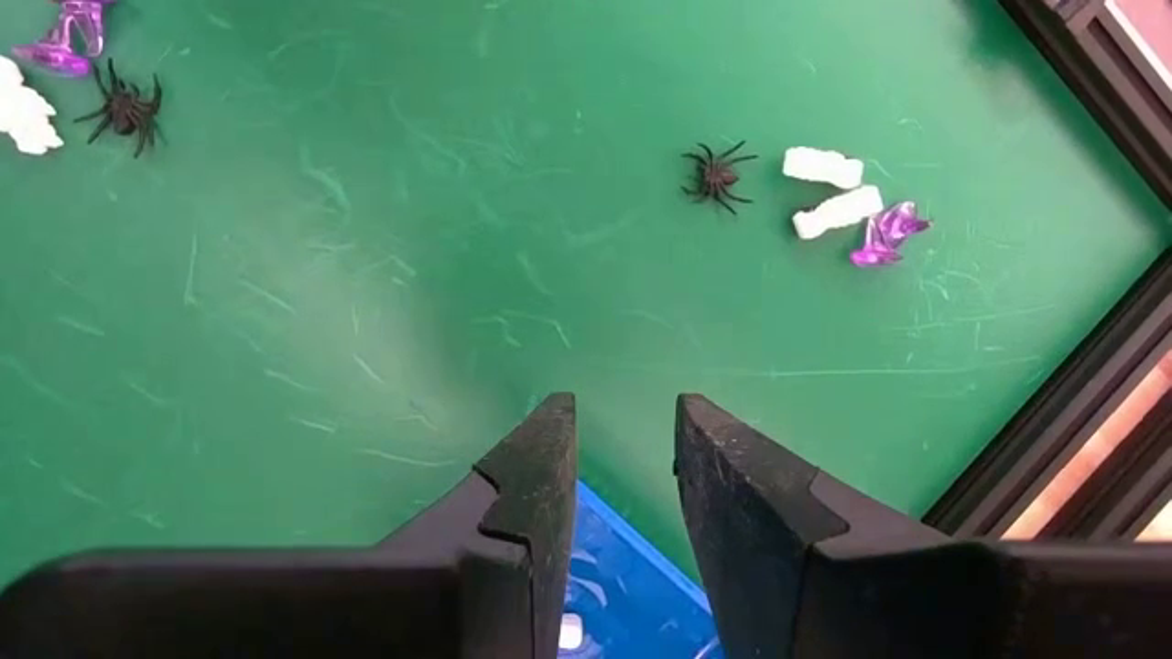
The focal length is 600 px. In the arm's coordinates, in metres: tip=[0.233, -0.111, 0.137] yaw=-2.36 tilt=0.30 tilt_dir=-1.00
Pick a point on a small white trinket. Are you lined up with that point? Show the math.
Small white trinket: at (856, 204)
Going straight down, the gripper lands at: (587, 346)
Gap right in the picture ≈ 0.114 m
Gap up in the picture ≈ 0.061 m
Picture right, in the arm's axes = (cos(yaw), sin(yaw)) = (cos(-2.36), sin(-2.36)) = (-0.710, -0.704)
Picture up, in the arm's axes = (-sin(yaw), cos(yaw)) = (0.704, -0.710)
Move = gap right × picture right + gap up × picture up = 0.114 × (-0.710, -0.704) + 0.061 × (0.704, -0.710) = (-0.038, -0.124) m
Goal = tip + move = (0.233, -0.111) + (-0.038, -0.124) = (0.195, -0.235) m
Length of the move = √((-0.038)² + (-0.124)²) = 0.130 m
Lined up (within 0.02 m)? 0.130 ≥ 0.02, so no
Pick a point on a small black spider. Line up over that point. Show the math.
Small black spider: at (129, 110)
Going straight down, the gripper lands at: (587, 346)
Gap right in the picture ≈ -0.174 m
Gap up in the picture ≈ 0.092 m
Picture right, in the arm's axes = (cos(yaw), sin(yaw)) = (cos(-2.36), sin(-2.36)) = (-0.710, -0.704)
Picture up, in the arm's axes = (-sin(yaw), cos(yaw)) = (0.704, -0.710)
Move = gap right × picture right + gap up × picture up = -0.174 × (-0.710, -0.704) + 0.092 × (0.704, -0.710) = (0.188, 0.057) m
Goal = tip + move = (0.233, -0.111) + (0.188, 0.057) = (0.421, -0.054) m
Length of the move = √(0.188² + 0.057²) = 0.196 m
Lined up before moving (within 0.02 m)? 0.196 ≥ 0.02, so no
